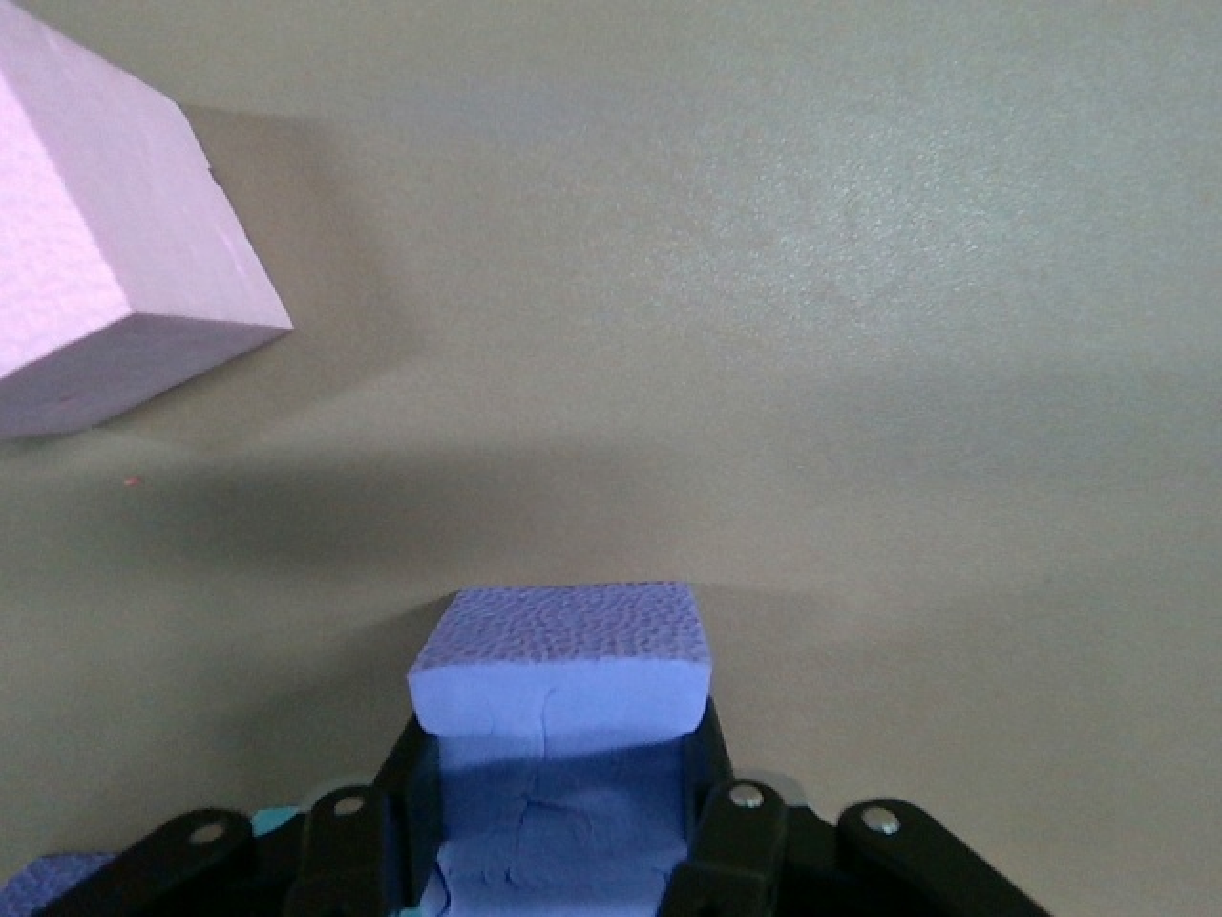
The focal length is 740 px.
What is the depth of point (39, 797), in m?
0.200
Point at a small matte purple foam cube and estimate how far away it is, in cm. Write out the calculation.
Pixel: (562, 663)
Opposite edges: (410, 670), (710, 661)
Span in pixels = sqrt((710 - 410)**2 + (670 - 661)**2) = 300 px
Physical span ~ 5.6 cm
Depth = focal length * physical span / span in pixels = 740 * 5.6 / 300 = 13.8 cm
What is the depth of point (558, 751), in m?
0.138
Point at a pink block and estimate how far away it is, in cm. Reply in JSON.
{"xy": [134, 277], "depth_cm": 12.7}
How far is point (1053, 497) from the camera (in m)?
0.194
